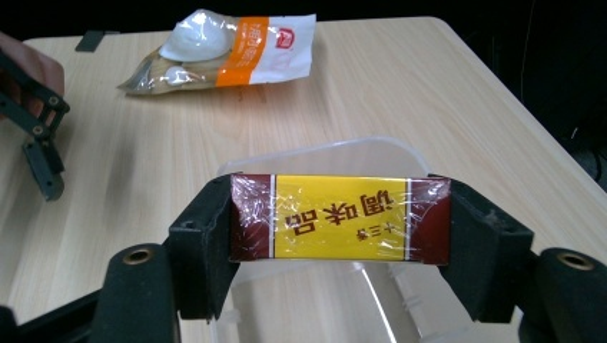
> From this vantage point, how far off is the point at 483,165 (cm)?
32.3 cm.
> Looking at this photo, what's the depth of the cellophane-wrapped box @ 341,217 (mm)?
79 mm.
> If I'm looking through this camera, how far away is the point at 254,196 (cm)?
8.0 cm.
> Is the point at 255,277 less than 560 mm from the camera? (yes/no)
Yes.
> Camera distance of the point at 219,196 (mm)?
78 mm.
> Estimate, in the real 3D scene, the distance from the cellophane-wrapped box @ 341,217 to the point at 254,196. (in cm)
2.3 cm.
